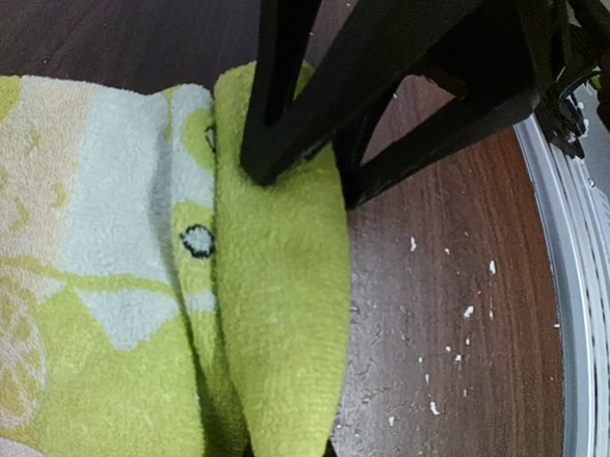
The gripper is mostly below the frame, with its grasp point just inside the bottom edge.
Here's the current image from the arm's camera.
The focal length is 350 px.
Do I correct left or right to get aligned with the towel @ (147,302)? left
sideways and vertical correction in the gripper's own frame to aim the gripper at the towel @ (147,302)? left 38 mm; up 40 mm
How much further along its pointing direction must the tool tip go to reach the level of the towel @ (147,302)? around 10 mm
